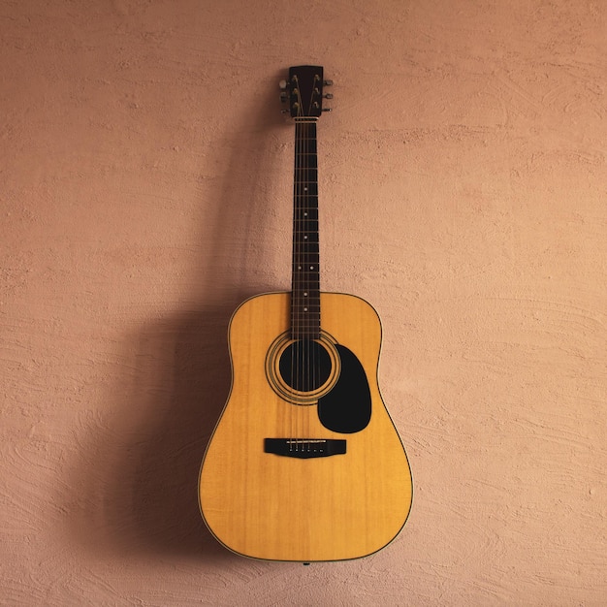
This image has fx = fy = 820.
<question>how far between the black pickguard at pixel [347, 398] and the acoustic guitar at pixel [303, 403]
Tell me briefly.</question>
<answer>My estimate is 0.09 metres.</answer>
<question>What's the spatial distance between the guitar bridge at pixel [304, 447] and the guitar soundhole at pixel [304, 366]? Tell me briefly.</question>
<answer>approx 0.16 metres</answer>
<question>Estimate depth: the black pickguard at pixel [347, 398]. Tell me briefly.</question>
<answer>Around 1.67 metres.</answer>
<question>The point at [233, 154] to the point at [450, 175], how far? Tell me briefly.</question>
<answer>Approximately 0.50 metres.</answer>
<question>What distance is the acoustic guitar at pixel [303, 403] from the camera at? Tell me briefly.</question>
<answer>The depth is 1.66 metres.</answer>
